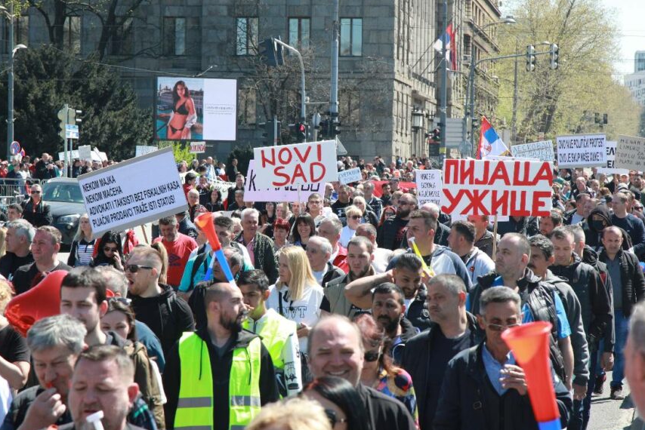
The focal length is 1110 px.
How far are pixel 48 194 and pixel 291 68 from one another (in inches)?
1122

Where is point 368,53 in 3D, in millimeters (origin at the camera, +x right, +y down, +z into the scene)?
(2330, -8086, 55707)

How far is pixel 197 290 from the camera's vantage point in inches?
318

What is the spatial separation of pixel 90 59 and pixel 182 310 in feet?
150

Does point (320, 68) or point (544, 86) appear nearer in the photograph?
point (320, 68)

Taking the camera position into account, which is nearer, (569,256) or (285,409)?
(285,409)

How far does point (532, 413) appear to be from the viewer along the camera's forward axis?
16.9 ft

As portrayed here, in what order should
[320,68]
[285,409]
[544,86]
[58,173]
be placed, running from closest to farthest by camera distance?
[285,409], [58,173], [320,68], [544,86]

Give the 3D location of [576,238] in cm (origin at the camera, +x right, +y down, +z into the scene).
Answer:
(222, 21, 976)

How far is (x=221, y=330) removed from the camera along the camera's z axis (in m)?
5.82

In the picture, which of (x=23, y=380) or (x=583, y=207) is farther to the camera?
(x=583, y=207)

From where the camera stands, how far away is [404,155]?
60.8 m

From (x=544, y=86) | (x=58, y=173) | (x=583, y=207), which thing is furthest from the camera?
(x=544, y=86)

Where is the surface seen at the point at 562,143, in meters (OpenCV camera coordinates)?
(4.85, -1.45, 22.57)

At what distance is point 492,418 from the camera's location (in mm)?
5219

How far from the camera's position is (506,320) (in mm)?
5325

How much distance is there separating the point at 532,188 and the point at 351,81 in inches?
1754

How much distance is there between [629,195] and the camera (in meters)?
15.0

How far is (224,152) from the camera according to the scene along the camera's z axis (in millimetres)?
56077

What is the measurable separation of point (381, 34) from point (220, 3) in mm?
8341

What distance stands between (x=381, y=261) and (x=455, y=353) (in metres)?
3.98

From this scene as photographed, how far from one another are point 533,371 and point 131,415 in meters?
1.86

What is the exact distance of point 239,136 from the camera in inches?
2210
